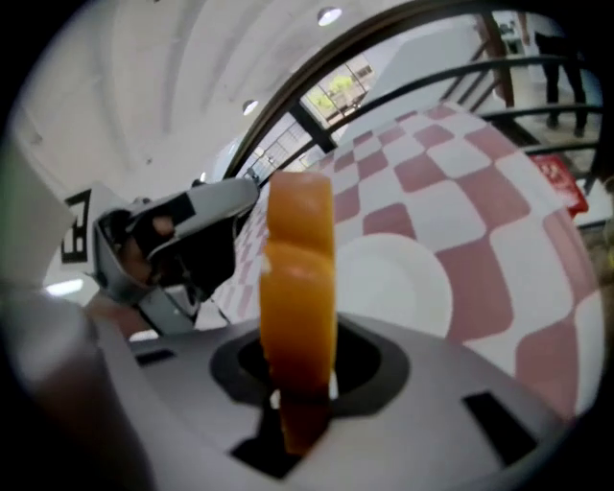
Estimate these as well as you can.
(1) Please determine how far apart the surface at x=320, y=120 and the plate at x=397, y=278 are. In cm, please. Roughly is fine.
Solution: 58
(2) Please report the distance between the lens and the surface at x=429, y=199. In cm, please. Roughly is fine.
Solution: 16
(3) Compute the depth of the surface at x=320, y=120 in camera coordinates. In cm, please. Roughly is fine.
Solution: 44
(4) what is the distance from camera to the surface at x=385, y=125 minus the distance to the surface at x=402, y=229
In cm, please. Roughly is fine.
Solution: 15
(5) depth from camera for the plate at x=397, y=278
In cm, please. Roughly is fine.
Solution: 14
